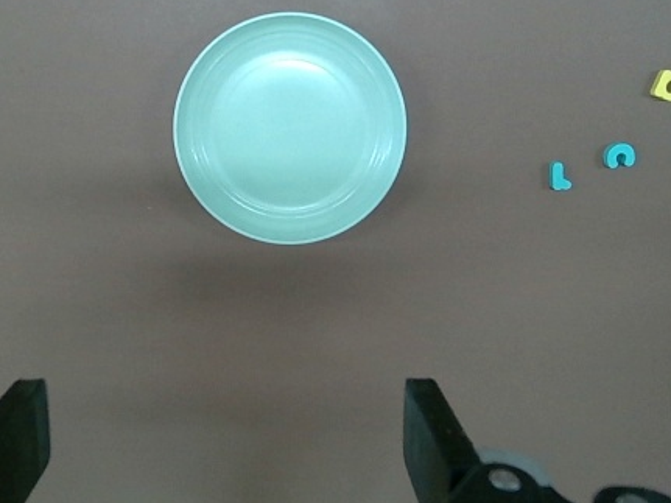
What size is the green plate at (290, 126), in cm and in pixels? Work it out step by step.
True span ≈ 19.8 cm
Edges: (173, 129), (407, 129)
Span in the image = 407 - 173 = 234 px
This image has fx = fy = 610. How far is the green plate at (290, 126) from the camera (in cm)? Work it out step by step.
Depth = focal length * true span / span in the image = 610 * 19.8 / 234 = 51.6 cm
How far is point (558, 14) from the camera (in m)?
0.518
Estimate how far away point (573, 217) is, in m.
0.547
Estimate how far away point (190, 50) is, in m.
0.527
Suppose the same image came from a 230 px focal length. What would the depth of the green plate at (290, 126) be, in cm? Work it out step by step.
Depth = focal length * true span / span in the image = 230 * 19.8 / 234 = 19.5 cm
